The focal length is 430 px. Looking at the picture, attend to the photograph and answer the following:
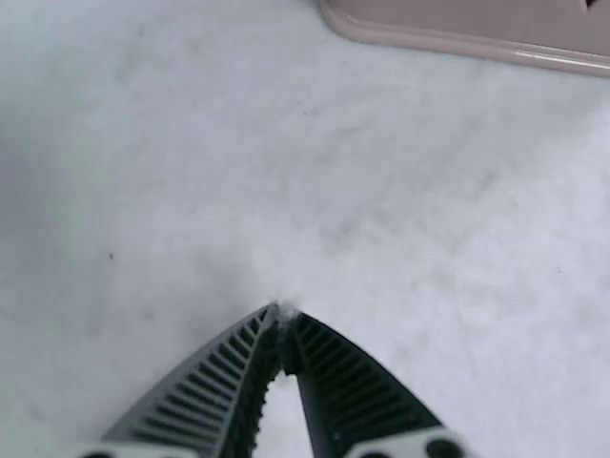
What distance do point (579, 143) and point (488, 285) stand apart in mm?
61

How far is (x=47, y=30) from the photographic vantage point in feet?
0.484

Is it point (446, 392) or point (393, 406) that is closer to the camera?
point (393, 406)

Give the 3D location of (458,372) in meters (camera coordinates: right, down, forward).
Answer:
(0.048, 0.045, 0.134)

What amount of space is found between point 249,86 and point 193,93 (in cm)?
1.9

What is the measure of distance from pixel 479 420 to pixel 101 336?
0.117 metres

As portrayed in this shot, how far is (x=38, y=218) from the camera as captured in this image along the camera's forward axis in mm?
136

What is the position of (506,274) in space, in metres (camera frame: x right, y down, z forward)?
(0.065, 0.015, 0.140)

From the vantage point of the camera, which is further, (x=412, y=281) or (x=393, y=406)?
(x=412, y=281)

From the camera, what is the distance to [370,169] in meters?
0.144

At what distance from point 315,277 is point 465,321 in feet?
0.163

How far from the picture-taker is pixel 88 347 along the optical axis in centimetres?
12.9

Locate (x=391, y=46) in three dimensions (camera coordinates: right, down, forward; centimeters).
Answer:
(3.0, -6.4, 15.2)

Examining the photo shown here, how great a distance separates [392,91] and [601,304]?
0.098 meters

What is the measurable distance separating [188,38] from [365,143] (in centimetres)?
7.1

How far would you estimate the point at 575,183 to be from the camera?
0.146 metres

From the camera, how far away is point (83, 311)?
5.16 inches

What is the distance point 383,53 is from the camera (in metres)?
0.151

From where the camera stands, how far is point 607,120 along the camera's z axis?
15.1 cm

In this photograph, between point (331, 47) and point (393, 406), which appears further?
point (331, 47)

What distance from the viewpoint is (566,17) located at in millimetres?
130
